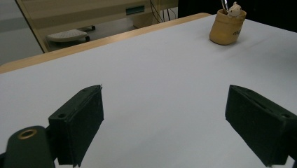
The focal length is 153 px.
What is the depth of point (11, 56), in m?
1.163
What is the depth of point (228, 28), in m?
0.396
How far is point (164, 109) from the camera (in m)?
0.257
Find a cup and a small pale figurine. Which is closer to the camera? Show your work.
Cup: at (226, 29), depth ≈ 39.9 cm
Small pale figurine: at (234, 9), depth ≈ 36.1 cm
Depths: 36.1 < 39.9
Closer to the camera: small pale figurine
